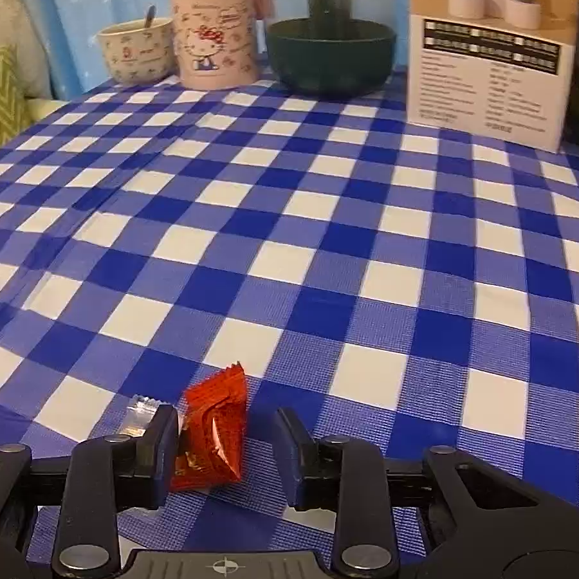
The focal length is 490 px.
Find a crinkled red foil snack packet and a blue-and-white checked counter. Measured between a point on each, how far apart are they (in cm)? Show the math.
Crinkled red foil snack packet: at (210, 437), depth: about 14.7 cm
Blue-and-white checked counter: at (355, 257), depth: about 23.8 cm
Difference in the image plane: about 9.6 cm
Depth difference = 23.8 - 14.7 = 9.1 cm
Straight-line distance = sqrt(difference in the image plane^2 + depth difference^2) = sqrt(9.6^2 + 9.1^2) = 13.2 cm
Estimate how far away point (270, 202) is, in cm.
28.3
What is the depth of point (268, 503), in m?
0.156
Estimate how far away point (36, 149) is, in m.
0.399
